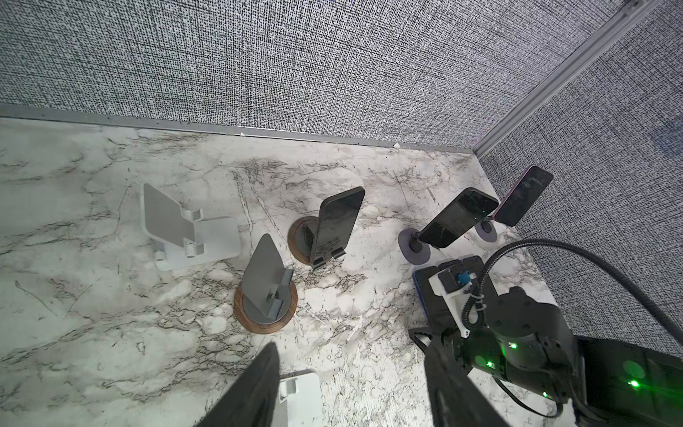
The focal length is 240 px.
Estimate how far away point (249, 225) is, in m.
0.420
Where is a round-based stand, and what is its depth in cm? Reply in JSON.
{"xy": [413, 248], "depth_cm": 53.6}
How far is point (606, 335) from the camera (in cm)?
62.3
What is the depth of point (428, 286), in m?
0.499
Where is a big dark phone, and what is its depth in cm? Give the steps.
Pixel: (473, 205)
Opposite edges: (426, 242), (486, 194)
Apparent size = √((486 - 426)² + (242 - 194)²) = 77 px
True size ≈ 14.2 cm
Depth = focal length × true size / apparent size = 240 × 14.2 / 77 = 44.3 cm
